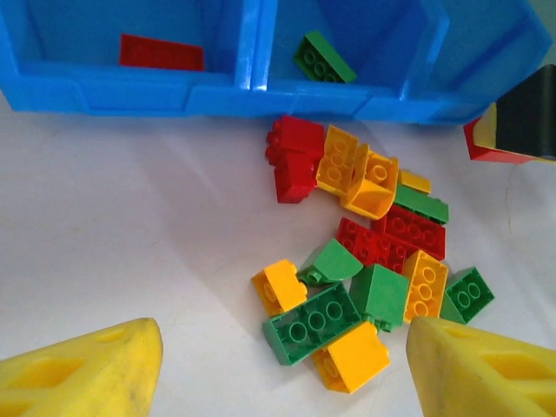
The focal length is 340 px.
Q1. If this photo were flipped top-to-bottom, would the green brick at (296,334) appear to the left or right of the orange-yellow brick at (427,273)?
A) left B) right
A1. A) left

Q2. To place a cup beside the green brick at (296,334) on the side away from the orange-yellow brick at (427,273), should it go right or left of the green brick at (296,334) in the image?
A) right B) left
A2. B) left

